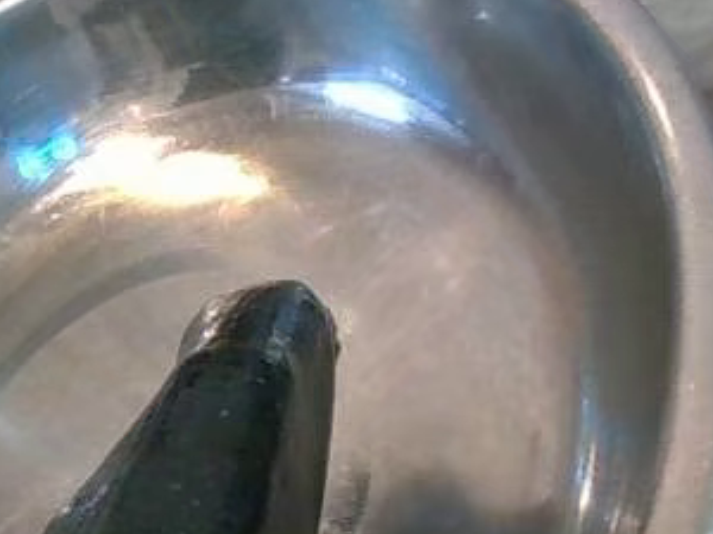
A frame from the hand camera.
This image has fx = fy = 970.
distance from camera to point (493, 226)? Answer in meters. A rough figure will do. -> 0.13 meters.
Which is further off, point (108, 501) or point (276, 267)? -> Point (276, 267).
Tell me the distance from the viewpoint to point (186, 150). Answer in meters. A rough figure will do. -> 0.18 meters.
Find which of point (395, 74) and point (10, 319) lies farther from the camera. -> Point (10, 319).
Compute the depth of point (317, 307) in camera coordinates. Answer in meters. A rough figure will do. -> 0.10 meters.
